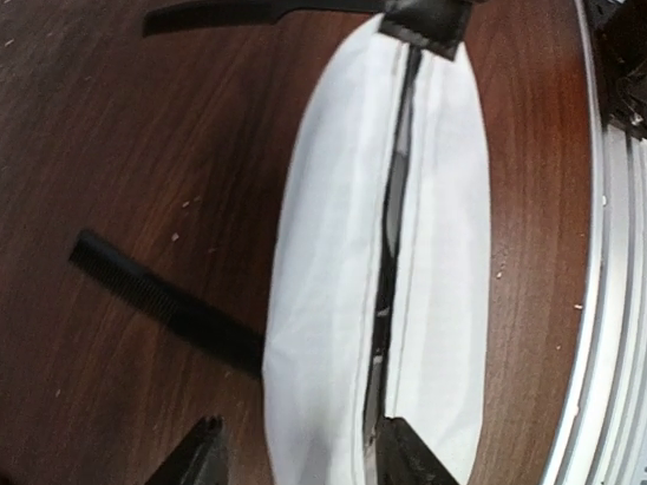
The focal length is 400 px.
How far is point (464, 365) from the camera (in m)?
0.13
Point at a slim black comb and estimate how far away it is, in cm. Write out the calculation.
Pixel: (197, 322)
Edges: (159, 322), (179, 289)
Span in the image = sqrt((179 - 159)^2 + (322 - 289)^2) = 39 px
Actual span ≈ 2.3 cm
Depth = focal length * actual span / span in the image = 400 * 2.3 / 39 = 23.6 cm
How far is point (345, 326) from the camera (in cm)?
11.4
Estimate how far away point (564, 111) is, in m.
0.27
